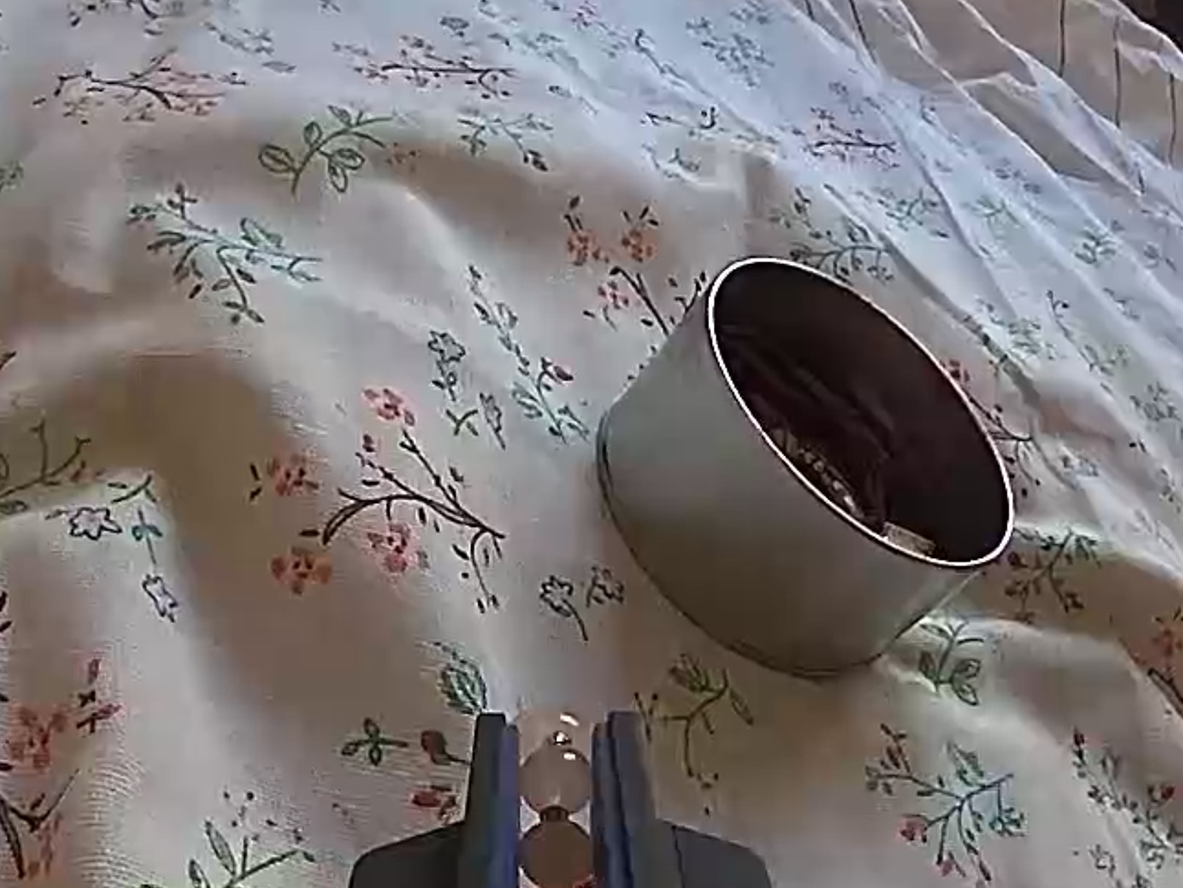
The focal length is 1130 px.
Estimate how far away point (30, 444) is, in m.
0.207
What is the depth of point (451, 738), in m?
0.193
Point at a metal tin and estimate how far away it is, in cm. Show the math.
Position in the image: (795, 583)
Opposite edges: (676, 330), (916, 618)
Size in the image = sqrt((916 - 676)**2 + (618 - 330)**2) = 375 px
Real size ~ 8.9 cm
Depth = focal length * real size / size in the image = 1130 * 8.9 / 375 = 26.8 cm
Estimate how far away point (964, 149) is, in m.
0.576
